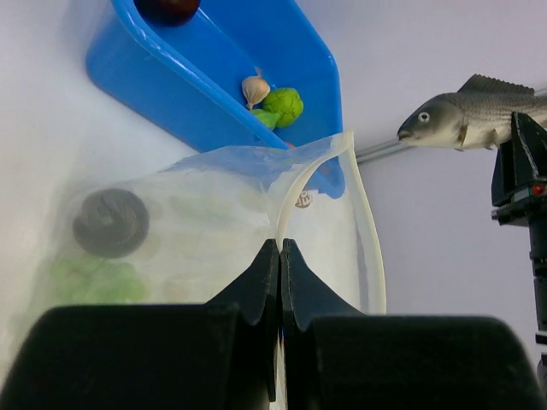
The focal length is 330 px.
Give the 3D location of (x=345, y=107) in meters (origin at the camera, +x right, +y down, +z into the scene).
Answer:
(0.162, -0.235, 0.795)

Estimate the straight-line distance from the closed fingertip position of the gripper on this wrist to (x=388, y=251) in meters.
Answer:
0.735

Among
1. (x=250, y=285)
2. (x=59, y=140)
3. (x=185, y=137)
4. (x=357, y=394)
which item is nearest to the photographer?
(x=357, y=394)

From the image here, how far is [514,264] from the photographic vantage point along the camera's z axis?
659 millimetres

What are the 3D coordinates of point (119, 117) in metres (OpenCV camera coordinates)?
(-0.178, -0.099, 0.372)

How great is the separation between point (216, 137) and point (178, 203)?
10.7 centimetres

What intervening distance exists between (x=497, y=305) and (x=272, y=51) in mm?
654

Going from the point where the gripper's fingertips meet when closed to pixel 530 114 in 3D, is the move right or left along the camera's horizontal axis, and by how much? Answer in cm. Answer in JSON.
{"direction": "right", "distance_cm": 25.1}

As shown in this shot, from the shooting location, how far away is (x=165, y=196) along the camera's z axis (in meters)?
0.348

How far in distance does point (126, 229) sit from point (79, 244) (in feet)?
0.140

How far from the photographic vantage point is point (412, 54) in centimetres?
65.3

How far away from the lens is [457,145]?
12.66 inches

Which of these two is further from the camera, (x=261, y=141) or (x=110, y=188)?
(x=261, y=141)

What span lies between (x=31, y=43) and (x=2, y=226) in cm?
17.9

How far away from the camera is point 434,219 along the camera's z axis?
786mm

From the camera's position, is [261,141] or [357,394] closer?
[357,394]

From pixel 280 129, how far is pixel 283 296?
1.871 ft

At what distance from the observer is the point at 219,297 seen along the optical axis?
0.085m

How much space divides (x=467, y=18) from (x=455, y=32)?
0.028m

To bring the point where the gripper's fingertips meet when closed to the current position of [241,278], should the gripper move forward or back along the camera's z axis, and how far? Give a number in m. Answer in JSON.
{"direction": "back", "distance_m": 0.051}

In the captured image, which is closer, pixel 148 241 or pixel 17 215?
pixel 17 215

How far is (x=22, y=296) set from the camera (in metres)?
0.262

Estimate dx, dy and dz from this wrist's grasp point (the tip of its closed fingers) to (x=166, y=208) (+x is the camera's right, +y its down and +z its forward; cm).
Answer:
(-11.6, -1.6, 19.3)

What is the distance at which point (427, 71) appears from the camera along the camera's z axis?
2.261ft

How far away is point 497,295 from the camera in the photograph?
0.658m

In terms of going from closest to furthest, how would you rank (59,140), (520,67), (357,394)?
(357,394) < (59,140) < (520,67)

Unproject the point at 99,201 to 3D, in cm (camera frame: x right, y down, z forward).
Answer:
(-17.4, -0.4, 32.3)
